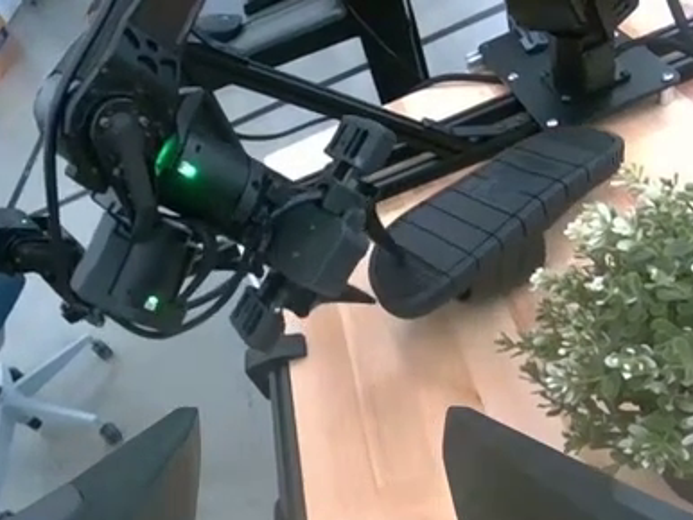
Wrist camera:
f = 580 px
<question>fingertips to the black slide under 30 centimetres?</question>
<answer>no</answer>
